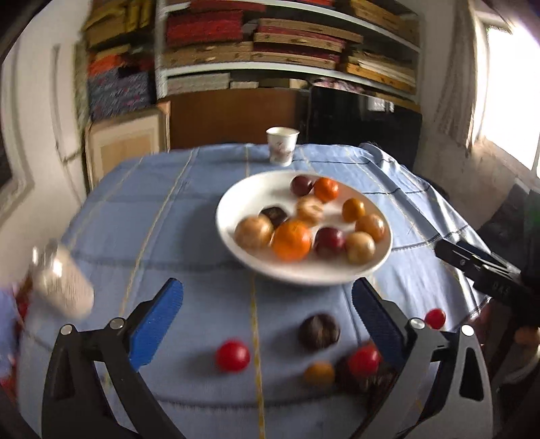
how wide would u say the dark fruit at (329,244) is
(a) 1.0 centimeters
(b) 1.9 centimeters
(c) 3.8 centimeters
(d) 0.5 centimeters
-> c
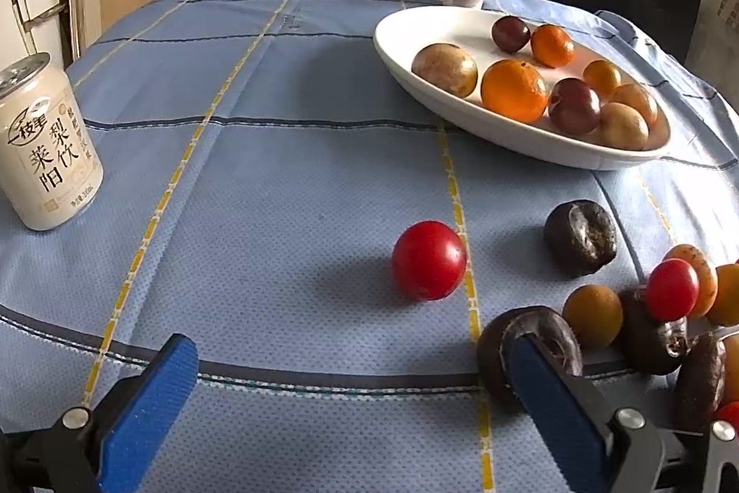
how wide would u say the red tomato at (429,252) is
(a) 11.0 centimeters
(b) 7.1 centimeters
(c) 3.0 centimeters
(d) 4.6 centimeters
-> c
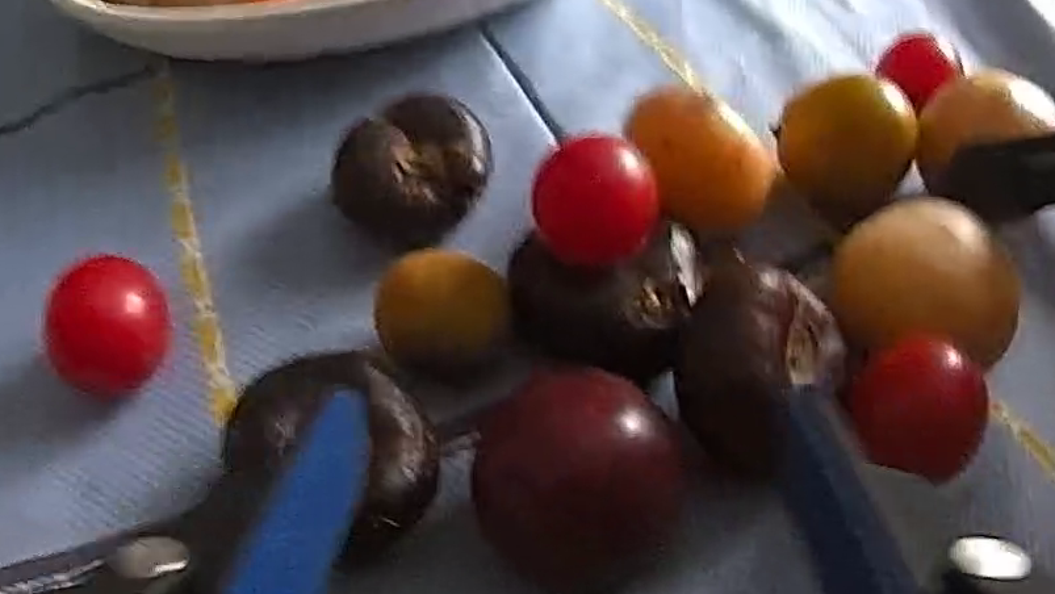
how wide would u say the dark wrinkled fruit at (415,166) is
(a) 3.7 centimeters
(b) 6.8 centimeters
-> a
